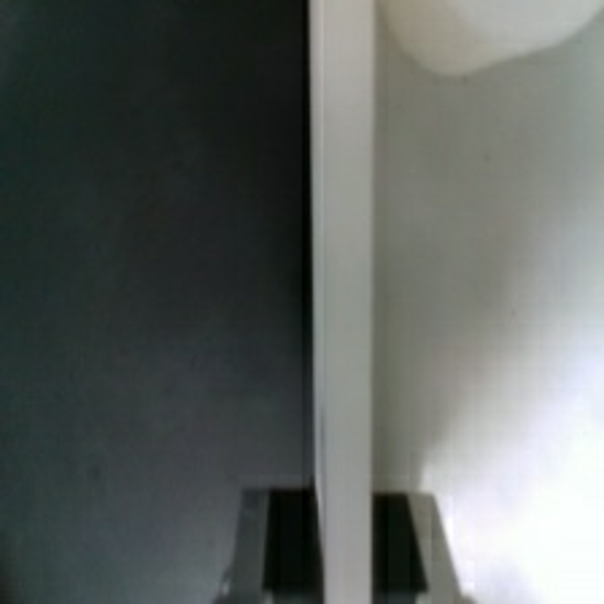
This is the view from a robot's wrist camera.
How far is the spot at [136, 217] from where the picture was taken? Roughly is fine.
approx. 10 centimeters
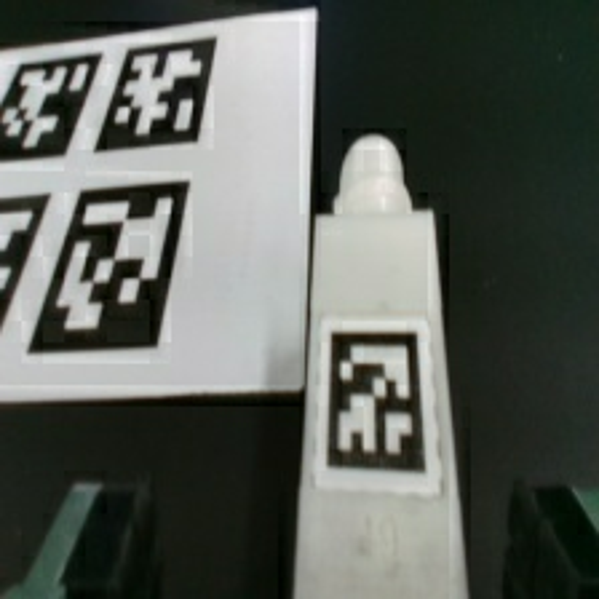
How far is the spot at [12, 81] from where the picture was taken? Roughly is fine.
approx. 22 centimeters
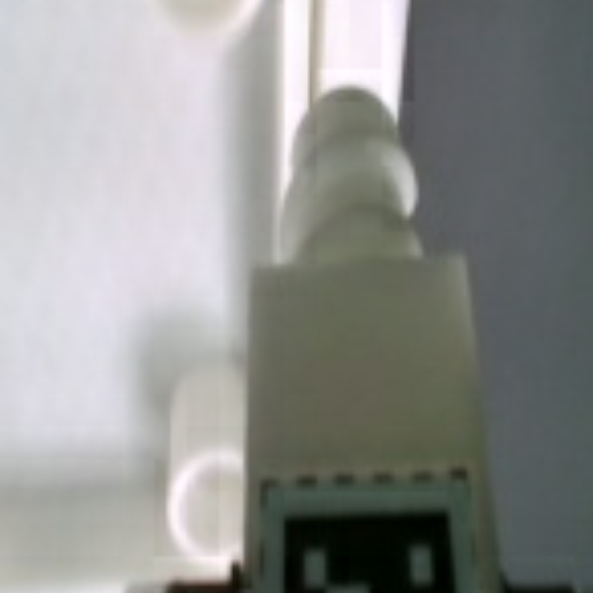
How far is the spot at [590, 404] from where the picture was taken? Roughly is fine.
approx. 25 centimeters
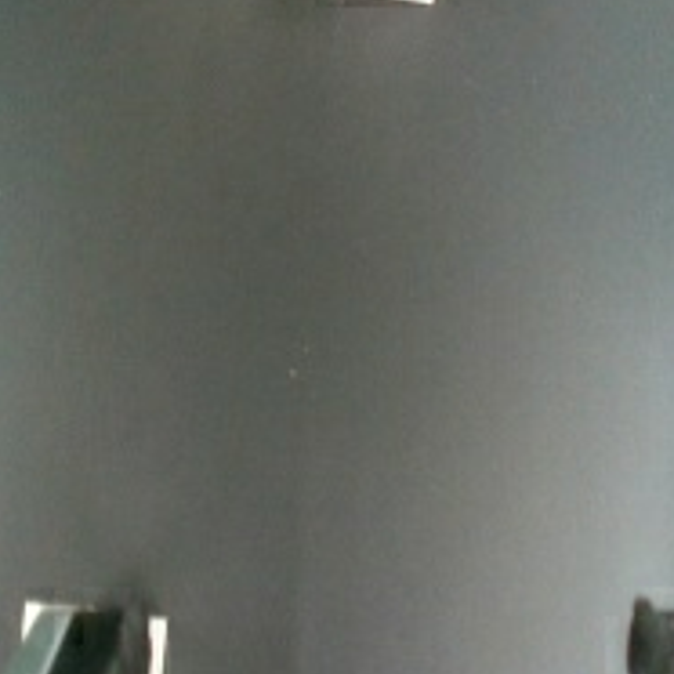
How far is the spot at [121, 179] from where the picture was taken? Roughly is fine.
approx. 17 centimeters
